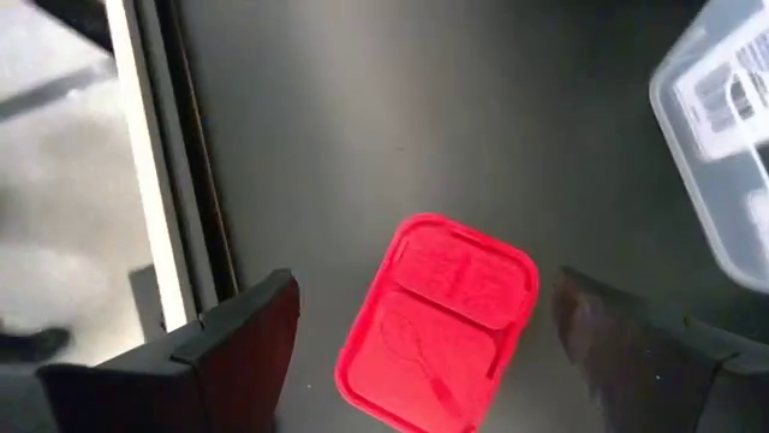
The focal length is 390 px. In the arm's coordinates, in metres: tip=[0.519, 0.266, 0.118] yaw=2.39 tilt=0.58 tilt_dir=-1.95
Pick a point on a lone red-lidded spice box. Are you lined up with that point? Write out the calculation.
Lone red-lidded spice box: pixel (435, 319)
Where the gripper would land: (426, 288)
Offset right in the picture ≈ 0.003 m
Offset up in the picture ≈ -0.009 m
Picture right, in the arm's axes = (cos(yaw), sin(yaw)) = (cos(2.39), sin(2.39)) = (-0.731, 0.683)
Picture up, in the arm's axes = (-sin(yaw), cos(yaw)) = (-0.683, -0.731)
Move = offset right × picture right + offset up × picture up = 0.003 × (-0.731, 0.683) + (-0.009) × (-0.683, -0.731) = (0.004, 0.009) m
Goal = tip + move = (0.519, 0.266) + (0.004, 0.009) = (0.523, 0.275) m
Length of the move = √(0.004² + 0.009²) = 0.010 m
Lined up (within 0.02 m)? 0.010 < 0.02, so yes
